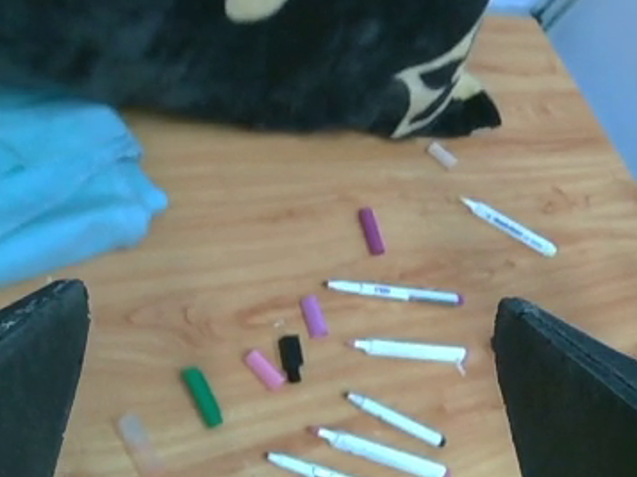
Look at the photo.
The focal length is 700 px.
How far forward is the slim white plastic marker pen at <400, 460>, measured from the fingertips along where the gripper points?
0.104 m
How much left-right adjustment before the fingers are lined up with the slim white plastic marker pen at <400, 460>?
Right 0.076 m
